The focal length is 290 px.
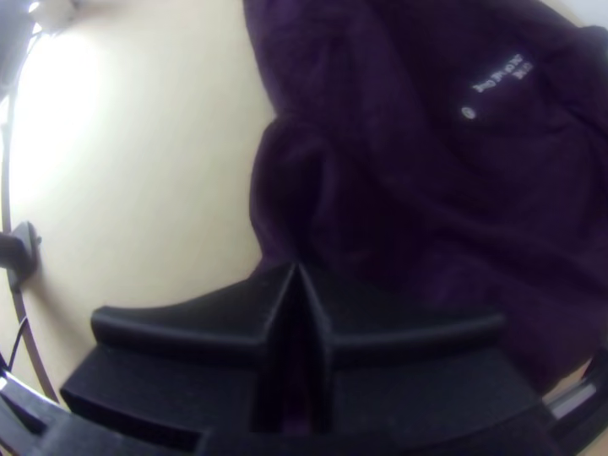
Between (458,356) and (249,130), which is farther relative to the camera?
(249,130)

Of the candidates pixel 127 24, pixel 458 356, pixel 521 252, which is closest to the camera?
pixel 458 356

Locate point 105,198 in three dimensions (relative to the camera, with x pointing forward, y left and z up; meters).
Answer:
(0.157, 0.130, 0.015)

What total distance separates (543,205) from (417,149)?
0.092m

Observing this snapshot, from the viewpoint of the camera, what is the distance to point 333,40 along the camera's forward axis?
0.462 feet

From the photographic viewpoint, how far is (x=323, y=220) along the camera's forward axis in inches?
4.83

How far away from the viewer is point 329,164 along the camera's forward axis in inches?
4.92

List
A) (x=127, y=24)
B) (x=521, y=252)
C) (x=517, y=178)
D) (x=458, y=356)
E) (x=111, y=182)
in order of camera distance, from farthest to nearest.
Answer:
(x=127, y=24), (x=111, y=182), (x=517, y=178), (x=521, y=252), (x=458, y=356)

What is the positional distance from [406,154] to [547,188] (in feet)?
0.335

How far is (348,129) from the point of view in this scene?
0.430 feet

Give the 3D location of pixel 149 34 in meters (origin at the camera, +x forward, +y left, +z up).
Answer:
(0.189, 0.141, 0.169)

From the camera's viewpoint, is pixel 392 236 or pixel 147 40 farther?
pixel 147 40

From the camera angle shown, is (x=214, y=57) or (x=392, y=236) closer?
(x=392, y=236)

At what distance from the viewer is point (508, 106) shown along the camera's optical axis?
0.480 feet

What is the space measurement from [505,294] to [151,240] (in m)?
0.182

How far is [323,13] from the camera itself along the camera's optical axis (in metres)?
0.146

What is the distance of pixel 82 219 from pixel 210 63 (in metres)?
0.143

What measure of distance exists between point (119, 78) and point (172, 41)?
5.5 cm

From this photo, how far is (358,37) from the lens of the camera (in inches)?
5.47

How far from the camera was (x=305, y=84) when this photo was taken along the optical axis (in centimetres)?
14.0

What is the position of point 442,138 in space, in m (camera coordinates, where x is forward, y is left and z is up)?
(0.141, -0.077, 0.048)

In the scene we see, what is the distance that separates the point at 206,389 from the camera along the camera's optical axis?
0.037 meters

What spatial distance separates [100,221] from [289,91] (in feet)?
0.472
